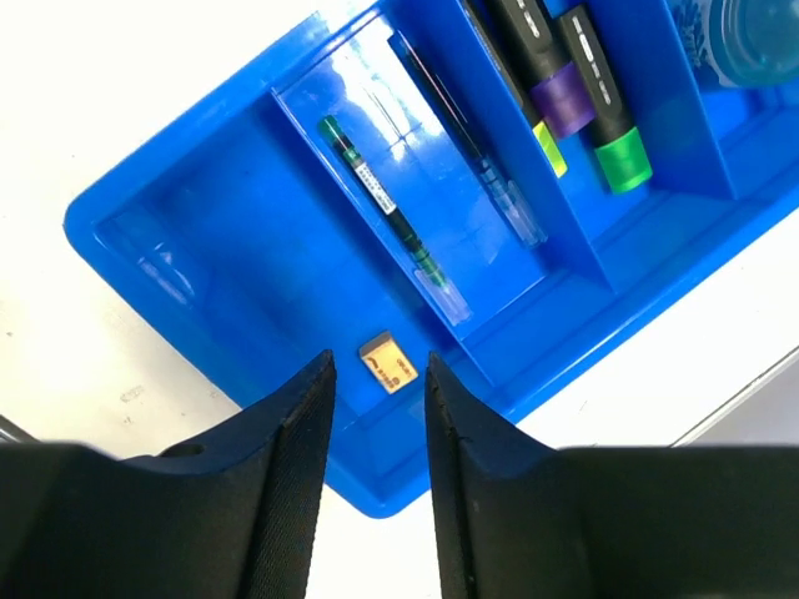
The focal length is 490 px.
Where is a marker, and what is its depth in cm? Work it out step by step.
Pixel: (551, 77)
Edges: (517, 73), (563, 48)
Apparent span = sqrt((563 - 517)**2 + (73 - 48)**2) = 52 px
Physical span ~ 2.5 cm
Depth = focal length * physical span / apparent span = 490 * 2.5 / 52 = 23.6 cm
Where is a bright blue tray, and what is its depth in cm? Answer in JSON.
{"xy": [234, 231], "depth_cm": 26.1}
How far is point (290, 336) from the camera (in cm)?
28.9
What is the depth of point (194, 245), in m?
0.259
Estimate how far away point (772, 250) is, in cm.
35.4
